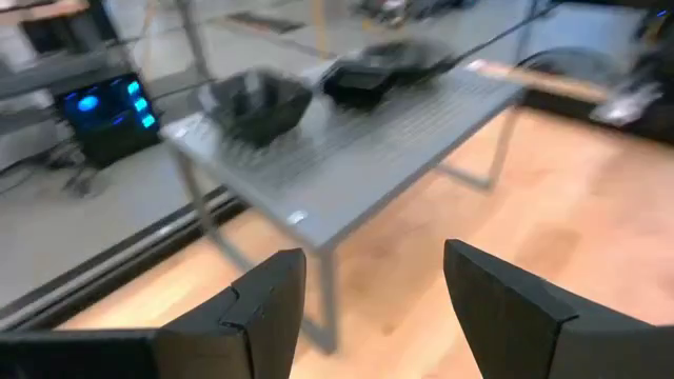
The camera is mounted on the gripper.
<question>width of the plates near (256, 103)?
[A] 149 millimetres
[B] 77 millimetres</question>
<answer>B</answer>
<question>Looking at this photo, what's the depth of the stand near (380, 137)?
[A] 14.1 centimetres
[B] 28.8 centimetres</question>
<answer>B</answer>
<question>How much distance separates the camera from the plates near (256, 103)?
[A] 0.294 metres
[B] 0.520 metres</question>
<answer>A</answer>
